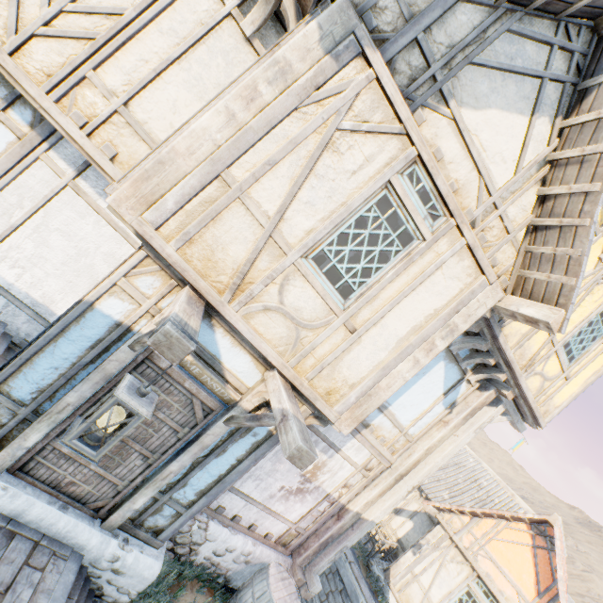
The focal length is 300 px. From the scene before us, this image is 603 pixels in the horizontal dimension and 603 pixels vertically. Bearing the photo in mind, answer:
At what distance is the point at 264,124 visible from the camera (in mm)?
2971

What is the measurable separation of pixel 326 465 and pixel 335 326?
3724 mm

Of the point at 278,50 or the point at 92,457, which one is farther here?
the point at 278,50

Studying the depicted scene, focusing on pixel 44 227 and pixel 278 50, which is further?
pixel 44 227

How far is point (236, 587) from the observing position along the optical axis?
239 inches

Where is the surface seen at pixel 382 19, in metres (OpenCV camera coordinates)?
(0.86, -3.00, 3.20)

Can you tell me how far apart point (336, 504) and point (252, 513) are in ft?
5.99

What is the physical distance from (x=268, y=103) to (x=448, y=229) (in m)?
2.52

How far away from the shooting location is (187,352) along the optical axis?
83.9 inches

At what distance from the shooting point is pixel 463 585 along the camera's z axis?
395 inches

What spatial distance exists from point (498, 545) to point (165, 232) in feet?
45.3

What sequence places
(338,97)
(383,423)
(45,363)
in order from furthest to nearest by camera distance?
(383,423) > (45,363) > (338,97)

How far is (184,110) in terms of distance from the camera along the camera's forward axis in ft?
12.4

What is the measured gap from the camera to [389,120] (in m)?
3.28

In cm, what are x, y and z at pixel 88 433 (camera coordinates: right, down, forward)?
(-149, 93, 211)

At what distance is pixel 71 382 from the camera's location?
3.39 meters

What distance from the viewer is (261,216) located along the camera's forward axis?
3199mm

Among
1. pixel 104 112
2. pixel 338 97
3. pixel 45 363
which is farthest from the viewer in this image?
pixel 104 112

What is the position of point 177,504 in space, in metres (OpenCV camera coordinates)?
(-1.68, 2.76, 4.09)

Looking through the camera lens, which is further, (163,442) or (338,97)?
(163,442)

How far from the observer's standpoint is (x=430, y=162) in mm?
3465

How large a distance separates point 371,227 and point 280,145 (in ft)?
4.44

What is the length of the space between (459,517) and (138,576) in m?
11.5
